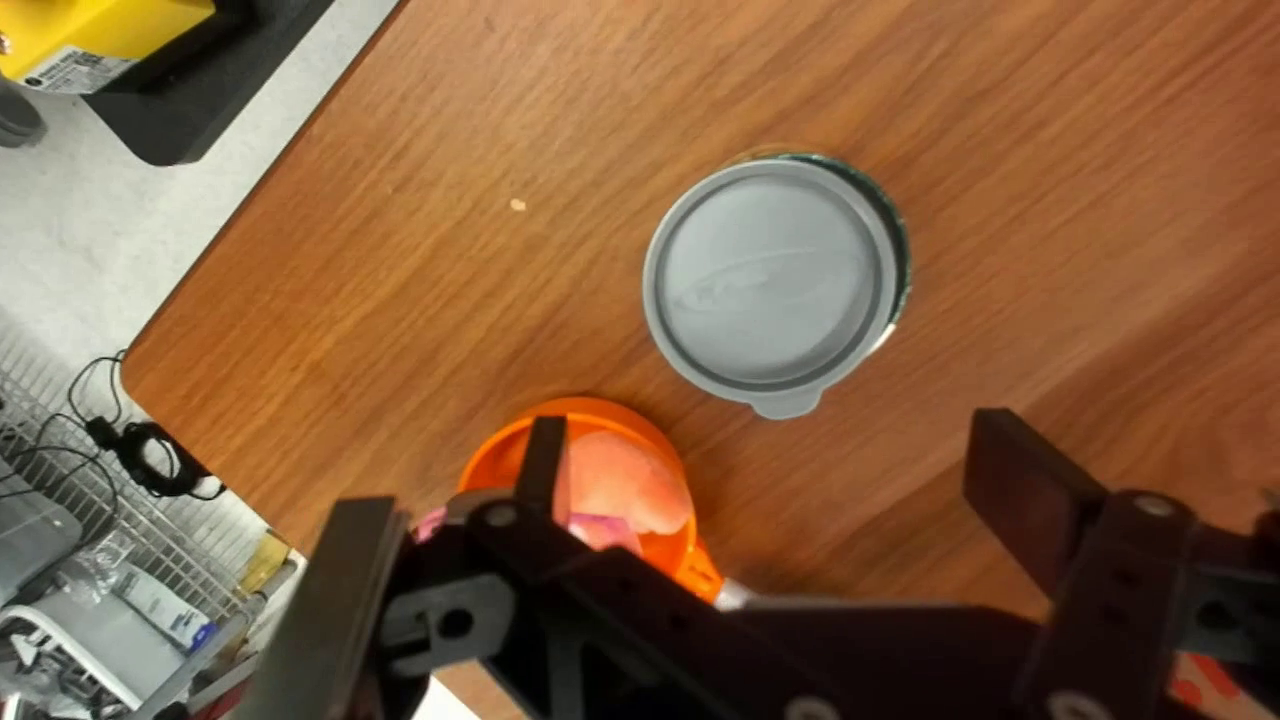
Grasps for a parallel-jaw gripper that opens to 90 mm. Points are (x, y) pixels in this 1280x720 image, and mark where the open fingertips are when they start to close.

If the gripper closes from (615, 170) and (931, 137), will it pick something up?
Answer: No

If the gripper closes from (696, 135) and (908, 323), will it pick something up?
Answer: Yes

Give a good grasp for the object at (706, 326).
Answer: [[631, 272], [927, 245]]

